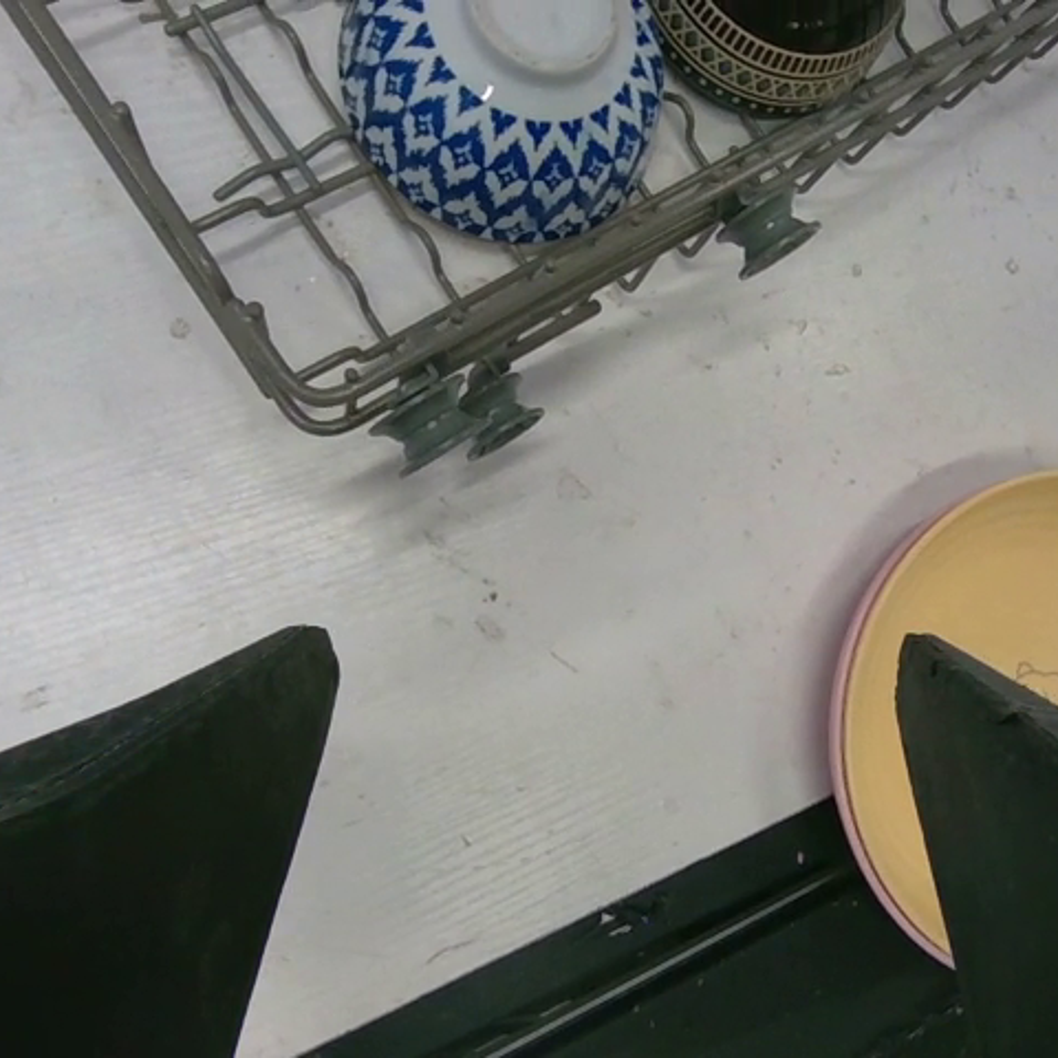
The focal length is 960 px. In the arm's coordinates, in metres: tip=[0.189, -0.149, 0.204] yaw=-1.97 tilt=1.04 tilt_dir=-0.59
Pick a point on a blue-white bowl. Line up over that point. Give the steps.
Blue-white bowl: at (503, 89)
Spot straight below the gripper: (458, 655)
Gap right in the picture ~ -0.001 m
Gap up in the picture ~ 0.174 m
Picture right, in the arm's axes = (cos(yaw), sin(yaw)) = (cos(-1.97), sin(-1.97)) = (-0.389, -0.921)
Picture up, in the arm's axes = (-sin(yaw), cos(yaw)) = (0.921, -0.389)
Move = gap right * picture right + gap up * picture up = -0.001 * (-0.389, -0.921) + 0.174 * (0.921, -0.389) = (0.161, -0.067) m
Goal = tip + move = (0.189, -0.149) + (0.161, -0.067) = (0.350, -0.216) m
Distance to move = sqrt(0.161**2 + (-0.067)**2) = 0.174 m
Lined up to begin with (within 0.02 m)? 0.174 >= 0.02, so no
